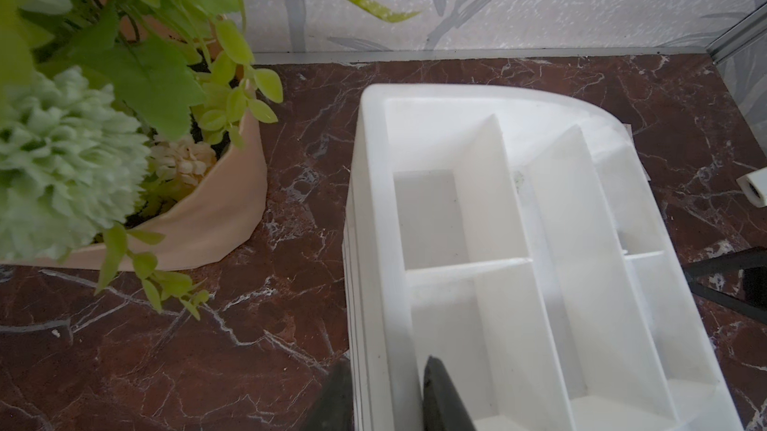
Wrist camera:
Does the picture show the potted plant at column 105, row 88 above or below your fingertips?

above

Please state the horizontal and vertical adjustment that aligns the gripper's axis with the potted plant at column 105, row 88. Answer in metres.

0.097 m to the left, 0.071 m up

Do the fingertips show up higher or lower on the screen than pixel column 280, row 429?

higher

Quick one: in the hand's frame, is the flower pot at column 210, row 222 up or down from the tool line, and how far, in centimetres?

2.6 cm down

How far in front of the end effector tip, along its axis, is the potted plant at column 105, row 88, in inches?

2.0 in

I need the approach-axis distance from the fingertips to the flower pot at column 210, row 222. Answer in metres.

0.128 m

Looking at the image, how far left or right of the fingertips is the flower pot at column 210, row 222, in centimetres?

12.5 cm to the left

